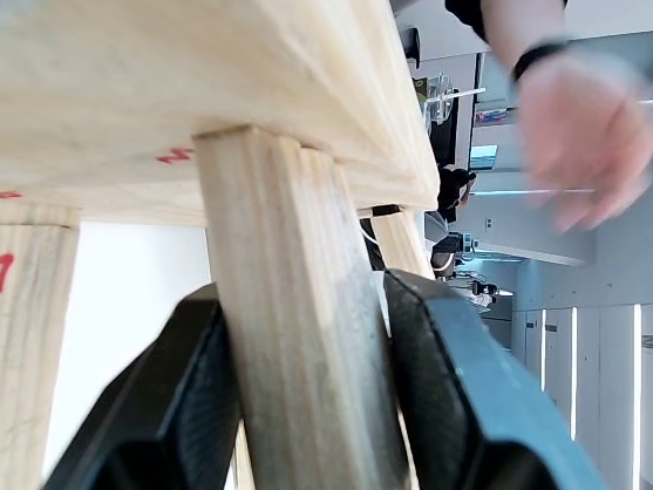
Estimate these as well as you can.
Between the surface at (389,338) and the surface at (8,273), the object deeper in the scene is the surface at (8,273).
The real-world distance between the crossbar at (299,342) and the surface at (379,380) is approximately 0.019 m.
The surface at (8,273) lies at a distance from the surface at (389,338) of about 0.123 m.
